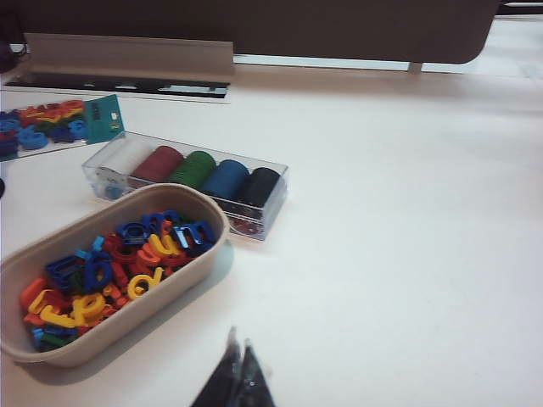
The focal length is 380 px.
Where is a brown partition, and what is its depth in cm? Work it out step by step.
Pixel: (254, 25)
Opposite edges: (27, 32), (488, 32)
Size in the image = 488 − 27 = 461 px
Real size ≈ 79.8 cm
Depth = focal length × real size / size in the image = 380 × 79.8 / 461 = 65.8 cm
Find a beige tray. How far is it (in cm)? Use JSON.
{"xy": [190, 280], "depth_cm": 31.8}
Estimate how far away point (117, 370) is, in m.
0.287
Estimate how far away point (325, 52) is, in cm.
67.6
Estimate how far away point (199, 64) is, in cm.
67.2
